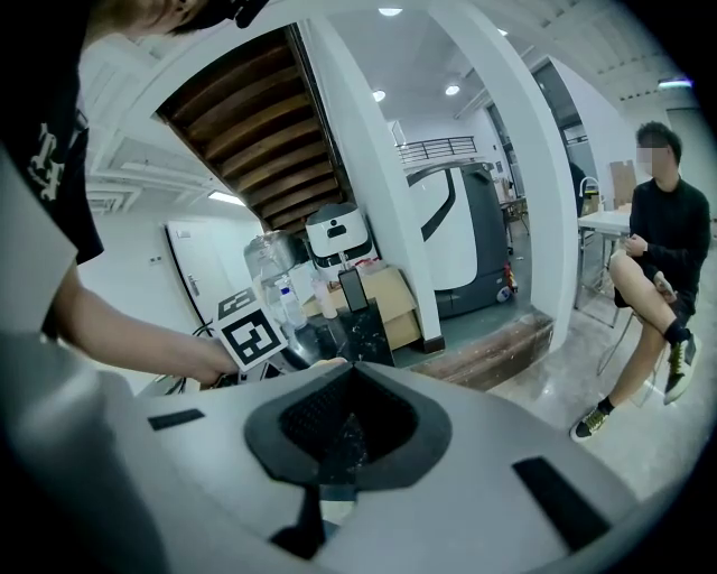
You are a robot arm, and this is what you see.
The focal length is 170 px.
In this picture, how far from the camera is the spot at pixel x=466, y=321?
Options: 67.1cm | 105.6cm
105.6cm
Which one's further back, the spot at pixel x=324, y=212 or the spot at pixel x=281, y=298?
Options: the spot at pixel x=324, y=212 | the spot at pixel x=281, y=298
the spot at pixel x=324, y=212
Which of the spot at pixel x=453, y=295 and the spot at pixel x=427, y=130 is at the greater distance from the camera?
Options: the spot at pixel x=453, y=295 | the spot at pixel x=427, y=130
the spot at pixel x=427, y=130
Checking: how far is the spot at pixel x=268, y=349 from my camera right now?
Options: 38.5cm | 17.8cm
17.8cm
What distance is the spot at pixel x=373, y=234 from the camera at?
Options: 84.8cm | 164.1cm
164.1cm
